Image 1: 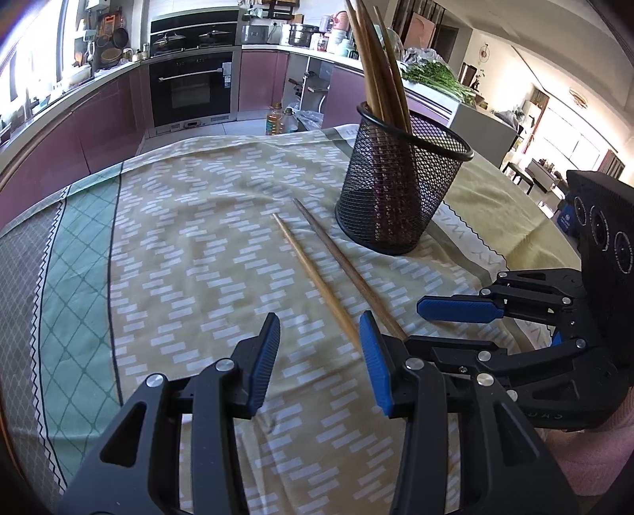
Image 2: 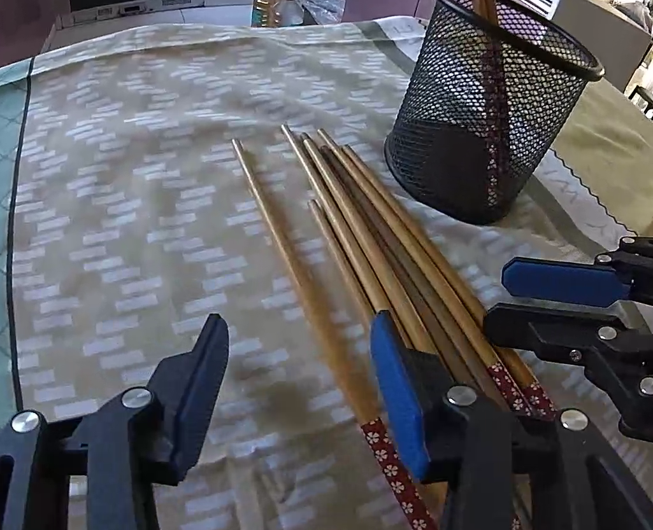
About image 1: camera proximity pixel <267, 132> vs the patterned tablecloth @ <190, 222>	the patterned tablecloth @ <190, 222>
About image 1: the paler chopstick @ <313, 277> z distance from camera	16.3 centimeters
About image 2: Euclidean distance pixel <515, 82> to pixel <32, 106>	26.1 centimeters
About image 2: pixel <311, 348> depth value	13.8 centimeters
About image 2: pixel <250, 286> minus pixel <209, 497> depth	4.5 centimeters
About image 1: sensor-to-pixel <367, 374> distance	12.7 centimeters
